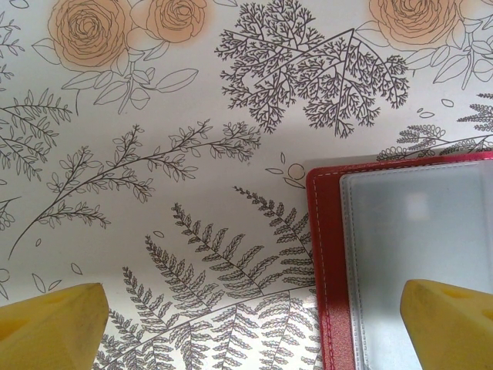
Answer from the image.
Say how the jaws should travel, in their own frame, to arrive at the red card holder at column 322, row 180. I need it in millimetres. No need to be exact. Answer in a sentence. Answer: For the tool tip to get to the red card holder at column 322, row 180, move it 30 millimeters right, 16 millimeters up and 50 millimeters forward.
